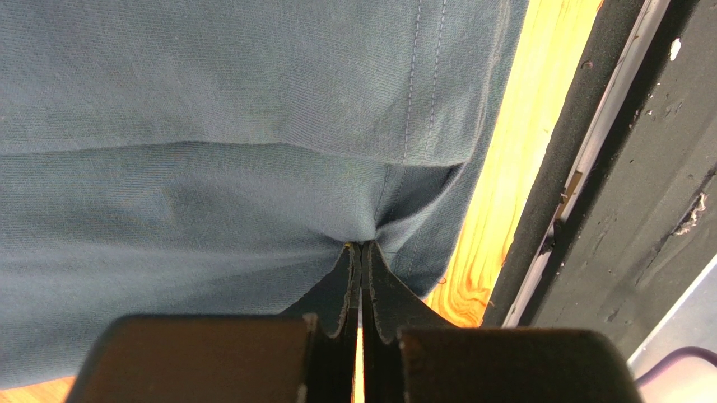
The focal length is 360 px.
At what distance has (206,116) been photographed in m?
0.108

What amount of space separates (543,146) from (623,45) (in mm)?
57

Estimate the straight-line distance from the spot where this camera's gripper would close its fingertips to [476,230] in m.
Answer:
0.056

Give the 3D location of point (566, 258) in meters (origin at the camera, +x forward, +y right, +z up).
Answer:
(0.199, 0.112, -0.030)

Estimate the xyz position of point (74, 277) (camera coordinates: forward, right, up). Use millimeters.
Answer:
(131, -105, -26)

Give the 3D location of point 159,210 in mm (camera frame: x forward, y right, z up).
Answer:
(122, -69, -2)

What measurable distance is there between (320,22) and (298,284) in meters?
0.101

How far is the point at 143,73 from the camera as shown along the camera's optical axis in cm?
9.7

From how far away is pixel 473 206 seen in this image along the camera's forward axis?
158mm

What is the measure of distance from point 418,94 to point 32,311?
0.162 metres

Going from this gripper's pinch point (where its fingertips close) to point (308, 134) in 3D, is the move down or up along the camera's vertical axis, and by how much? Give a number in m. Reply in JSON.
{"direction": "up", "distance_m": 0.042}

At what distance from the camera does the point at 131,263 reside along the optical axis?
0.431ft

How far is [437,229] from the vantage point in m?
0.153

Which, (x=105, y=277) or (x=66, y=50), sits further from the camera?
(x=105, y=277)

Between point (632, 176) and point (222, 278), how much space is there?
0.631 feet

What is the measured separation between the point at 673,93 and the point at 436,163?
108 mm

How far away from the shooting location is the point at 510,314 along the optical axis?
0.242m

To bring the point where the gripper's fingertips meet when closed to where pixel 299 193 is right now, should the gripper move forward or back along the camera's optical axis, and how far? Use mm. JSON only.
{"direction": "back", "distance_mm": 21}

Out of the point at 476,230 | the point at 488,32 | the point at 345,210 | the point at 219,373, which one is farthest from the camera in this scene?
the point at 476,230

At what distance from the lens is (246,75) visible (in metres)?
0.103

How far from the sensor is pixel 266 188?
0.413 ft

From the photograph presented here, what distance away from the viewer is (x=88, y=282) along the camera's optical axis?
0.134 metres

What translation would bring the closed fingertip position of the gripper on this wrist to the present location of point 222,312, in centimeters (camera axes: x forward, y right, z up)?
(0.5, -6.0, -2.7)

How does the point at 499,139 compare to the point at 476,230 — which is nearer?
the point at 499,139

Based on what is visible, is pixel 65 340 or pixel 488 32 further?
pixel 65 340

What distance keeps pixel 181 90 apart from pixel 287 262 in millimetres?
75

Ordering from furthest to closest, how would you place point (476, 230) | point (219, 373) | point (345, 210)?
point (476, 230), point (345, 210), point (219, 373)
